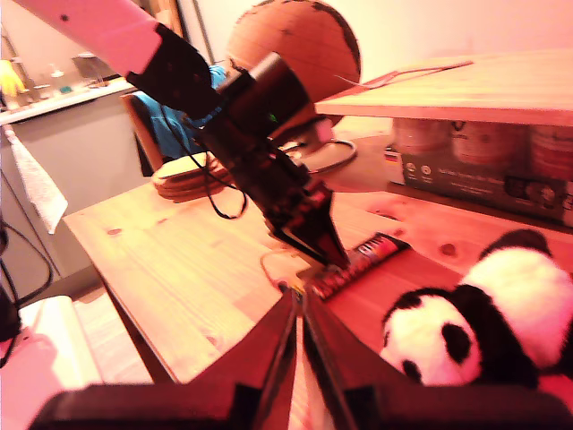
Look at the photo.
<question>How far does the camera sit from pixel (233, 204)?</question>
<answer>about 71.8 centimeters</answer>
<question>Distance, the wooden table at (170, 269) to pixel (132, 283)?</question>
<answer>about 5.1 centimeters</answer>
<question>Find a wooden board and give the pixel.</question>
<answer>(465, 84)</answer>
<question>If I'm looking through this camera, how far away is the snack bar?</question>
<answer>about 44.9 centimeters</answer>
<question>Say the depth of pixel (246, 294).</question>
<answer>about 46.9 centimeters</answer>
